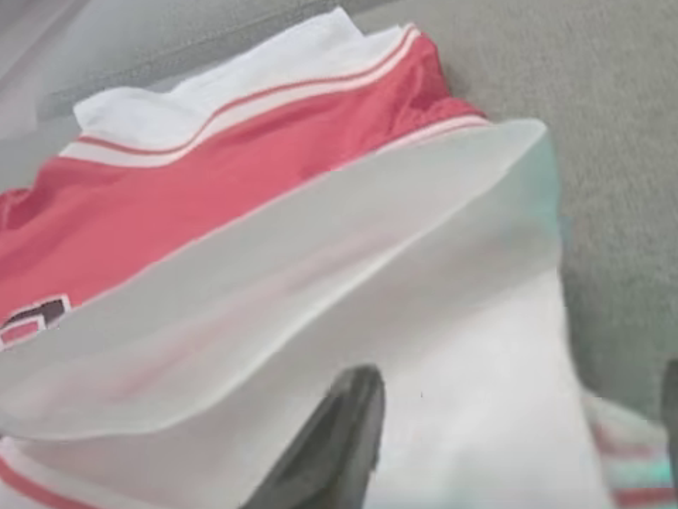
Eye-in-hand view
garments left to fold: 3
Q1. Looking at this photo, what's the depth of the spot at column 456, row 386? Use inches.
A1. 5.4 inches

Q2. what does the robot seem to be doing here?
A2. handling or folding clothes

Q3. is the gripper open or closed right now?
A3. open

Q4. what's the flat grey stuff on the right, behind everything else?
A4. a grey fabric surface

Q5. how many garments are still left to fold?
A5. 3 garments

